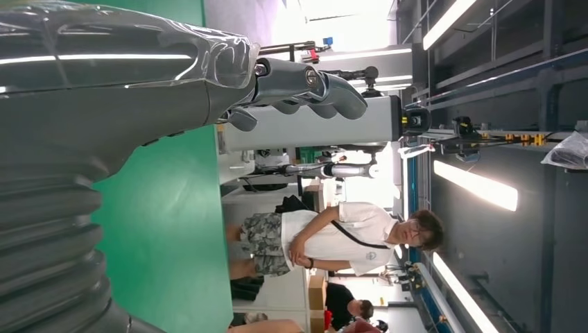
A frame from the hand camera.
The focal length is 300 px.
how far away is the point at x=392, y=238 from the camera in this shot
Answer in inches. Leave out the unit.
65.2
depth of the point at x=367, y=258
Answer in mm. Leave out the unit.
1692
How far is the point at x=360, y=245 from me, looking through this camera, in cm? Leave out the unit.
168.2
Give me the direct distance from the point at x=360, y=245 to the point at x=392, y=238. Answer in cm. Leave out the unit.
18.0
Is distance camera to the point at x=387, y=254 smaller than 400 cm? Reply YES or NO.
YES
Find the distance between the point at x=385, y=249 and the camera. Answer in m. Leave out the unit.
1.689
